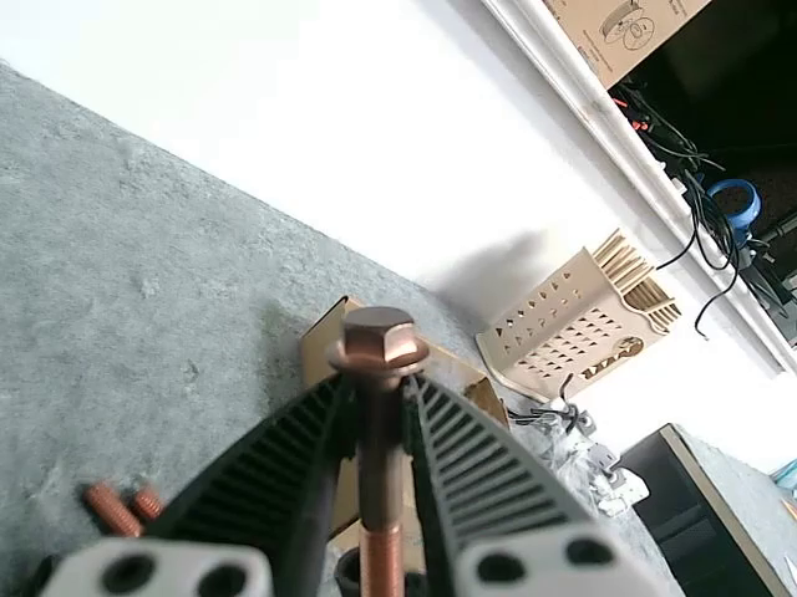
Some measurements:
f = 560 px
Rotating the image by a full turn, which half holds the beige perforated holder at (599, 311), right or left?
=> right
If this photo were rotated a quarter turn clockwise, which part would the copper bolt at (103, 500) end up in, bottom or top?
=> top
